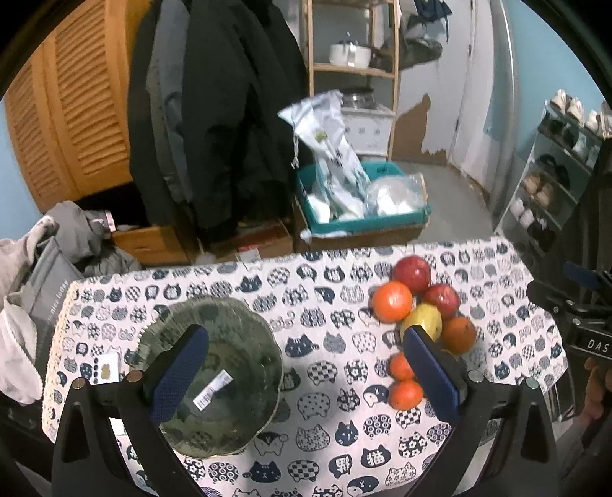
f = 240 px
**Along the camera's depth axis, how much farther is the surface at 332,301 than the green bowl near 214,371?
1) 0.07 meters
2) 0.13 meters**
1

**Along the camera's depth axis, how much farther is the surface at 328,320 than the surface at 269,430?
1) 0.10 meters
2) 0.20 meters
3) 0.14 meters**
1

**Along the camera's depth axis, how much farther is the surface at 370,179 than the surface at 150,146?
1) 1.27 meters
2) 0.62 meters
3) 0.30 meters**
3

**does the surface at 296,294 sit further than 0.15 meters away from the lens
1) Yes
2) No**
1

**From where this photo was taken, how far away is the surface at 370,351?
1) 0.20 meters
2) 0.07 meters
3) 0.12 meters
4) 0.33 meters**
4

